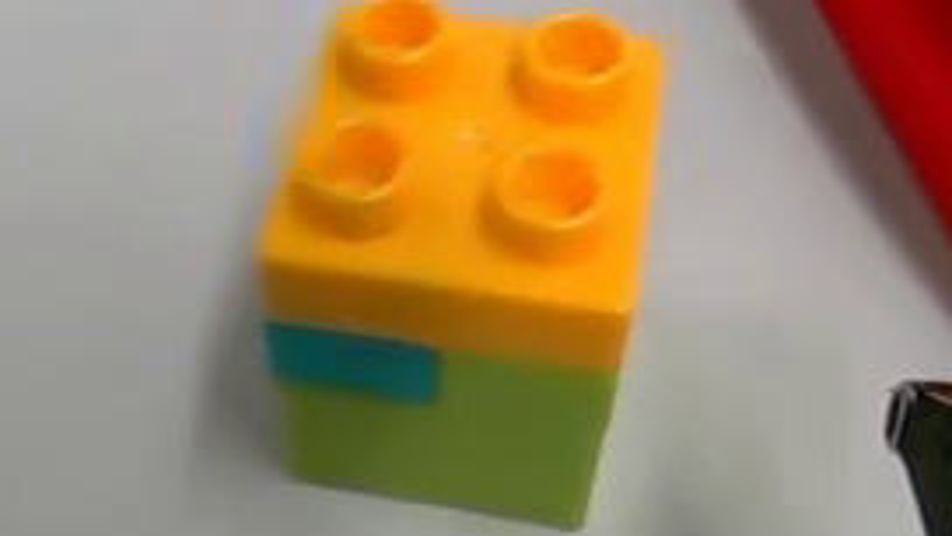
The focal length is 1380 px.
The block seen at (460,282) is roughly 3 cm across.
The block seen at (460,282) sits 11 cm from the camera.
